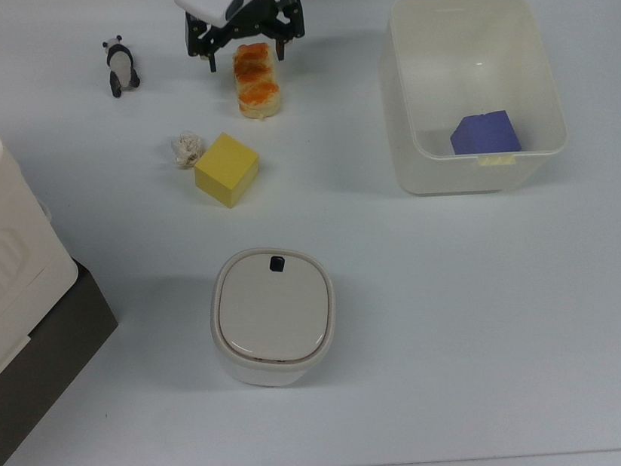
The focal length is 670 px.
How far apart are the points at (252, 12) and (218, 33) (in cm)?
8.9
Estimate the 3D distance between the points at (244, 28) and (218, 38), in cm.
3.7
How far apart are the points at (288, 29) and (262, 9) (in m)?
0.095
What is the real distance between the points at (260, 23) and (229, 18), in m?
0.052
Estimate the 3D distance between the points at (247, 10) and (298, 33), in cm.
11.3
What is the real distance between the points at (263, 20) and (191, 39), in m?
0.092
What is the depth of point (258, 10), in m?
0.772
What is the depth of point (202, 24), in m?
0.821
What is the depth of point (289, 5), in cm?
82.2
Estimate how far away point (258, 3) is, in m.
0.762
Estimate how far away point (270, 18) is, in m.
0.826
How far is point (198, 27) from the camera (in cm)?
81.3
